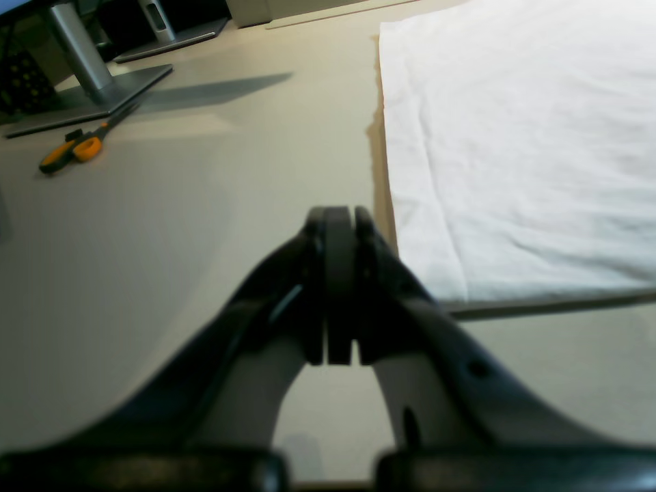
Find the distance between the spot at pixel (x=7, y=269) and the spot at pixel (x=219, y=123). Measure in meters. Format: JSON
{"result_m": 0.269}

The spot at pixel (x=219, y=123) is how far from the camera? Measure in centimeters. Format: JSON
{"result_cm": 47.2}

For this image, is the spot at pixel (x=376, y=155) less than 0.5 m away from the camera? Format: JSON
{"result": true}

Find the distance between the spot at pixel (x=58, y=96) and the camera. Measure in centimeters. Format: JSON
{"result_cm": 80.8}

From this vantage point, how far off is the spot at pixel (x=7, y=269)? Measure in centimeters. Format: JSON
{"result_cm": 35.3}

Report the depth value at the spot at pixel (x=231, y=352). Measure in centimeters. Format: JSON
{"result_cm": 6.4}

